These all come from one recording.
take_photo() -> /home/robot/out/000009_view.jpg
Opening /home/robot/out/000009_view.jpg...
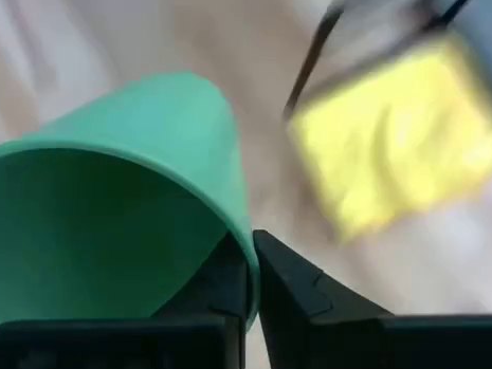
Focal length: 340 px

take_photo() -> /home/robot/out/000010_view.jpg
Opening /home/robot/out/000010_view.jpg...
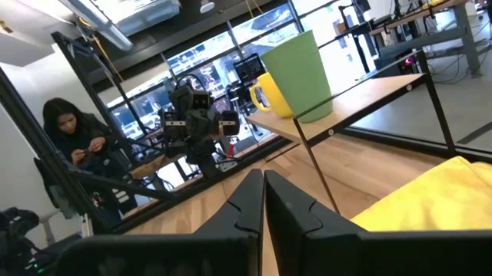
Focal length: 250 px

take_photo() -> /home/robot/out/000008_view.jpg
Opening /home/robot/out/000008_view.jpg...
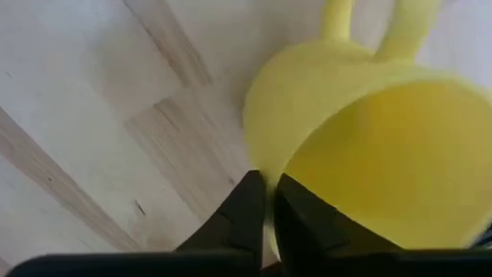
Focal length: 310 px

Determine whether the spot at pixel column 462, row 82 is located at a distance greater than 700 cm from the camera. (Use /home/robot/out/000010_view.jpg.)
No
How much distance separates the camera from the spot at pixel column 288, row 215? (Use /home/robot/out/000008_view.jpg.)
Roughly 8.5 cm
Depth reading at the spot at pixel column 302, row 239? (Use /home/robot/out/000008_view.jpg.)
Roughly 7.5 cm
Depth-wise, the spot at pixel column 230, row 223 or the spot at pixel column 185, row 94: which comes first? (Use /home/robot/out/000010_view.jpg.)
The spot at pixel column 230, row 223
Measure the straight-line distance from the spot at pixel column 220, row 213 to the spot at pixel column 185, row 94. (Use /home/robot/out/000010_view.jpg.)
Roughly 58.2 cm
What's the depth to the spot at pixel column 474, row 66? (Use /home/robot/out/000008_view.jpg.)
Roughly 19.1 cm
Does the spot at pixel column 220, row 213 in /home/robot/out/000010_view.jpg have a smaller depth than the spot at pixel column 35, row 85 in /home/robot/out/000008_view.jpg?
Yes
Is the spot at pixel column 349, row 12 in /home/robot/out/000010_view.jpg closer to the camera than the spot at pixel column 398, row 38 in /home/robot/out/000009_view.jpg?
No
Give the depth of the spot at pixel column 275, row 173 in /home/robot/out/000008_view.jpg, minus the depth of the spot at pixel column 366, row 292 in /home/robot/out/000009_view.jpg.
-26.5 cm
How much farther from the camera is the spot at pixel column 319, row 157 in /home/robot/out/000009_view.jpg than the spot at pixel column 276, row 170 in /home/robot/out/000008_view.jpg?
27.1 cm
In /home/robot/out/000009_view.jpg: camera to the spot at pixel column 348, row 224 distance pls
Roughly 36.1 cm
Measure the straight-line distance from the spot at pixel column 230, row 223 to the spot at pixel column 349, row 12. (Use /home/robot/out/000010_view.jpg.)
Roughly 421.4 cm
